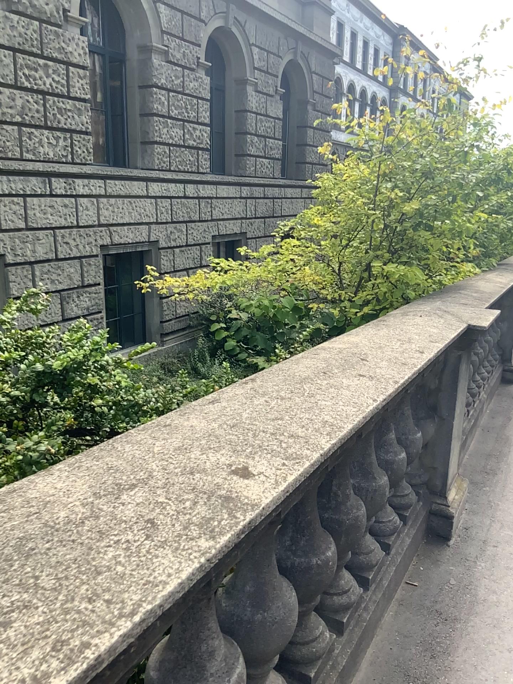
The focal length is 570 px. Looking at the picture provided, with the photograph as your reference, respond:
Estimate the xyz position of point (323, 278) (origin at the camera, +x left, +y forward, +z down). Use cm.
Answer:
(-45, 381, -38)

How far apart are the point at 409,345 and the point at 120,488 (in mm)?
1286

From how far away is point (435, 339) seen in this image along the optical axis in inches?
77.6

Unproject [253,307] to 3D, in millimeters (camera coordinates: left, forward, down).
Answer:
(11, 3814, -182)

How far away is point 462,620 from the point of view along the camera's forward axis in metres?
2.15

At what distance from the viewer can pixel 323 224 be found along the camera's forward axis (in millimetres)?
3992

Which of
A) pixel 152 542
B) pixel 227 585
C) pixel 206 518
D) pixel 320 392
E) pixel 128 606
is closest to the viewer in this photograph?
pixel 128 606

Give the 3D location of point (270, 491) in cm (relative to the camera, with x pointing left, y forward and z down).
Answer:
(-2, 86, 24)

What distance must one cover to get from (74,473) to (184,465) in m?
0.17

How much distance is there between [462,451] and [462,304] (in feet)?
5.08

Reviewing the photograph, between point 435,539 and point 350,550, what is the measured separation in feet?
3.58

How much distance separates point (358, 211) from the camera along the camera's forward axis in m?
3.78

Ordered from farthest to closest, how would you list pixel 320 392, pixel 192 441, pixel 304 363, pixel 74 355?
pixel 74 355
pixel 304 363
pixel 320 392
pixel 192 441

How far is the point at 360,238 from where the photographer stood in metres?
3.80

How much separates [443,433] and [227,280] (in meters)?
1.87

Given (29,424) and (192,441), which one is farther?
(29,424)

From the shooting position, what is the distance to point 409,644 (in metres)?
2.02

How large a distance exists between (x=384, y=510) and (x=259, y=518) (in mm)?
1493

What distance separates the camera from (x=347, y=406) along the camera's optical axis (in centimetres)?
125

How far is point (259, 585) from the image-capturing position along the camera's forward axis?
1284 millimetres

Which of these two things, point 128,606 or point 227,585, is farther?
point 227,585

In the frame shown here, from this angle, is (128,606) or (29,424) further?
(29,424)

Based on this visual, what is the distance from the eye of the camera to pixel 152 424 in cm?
108
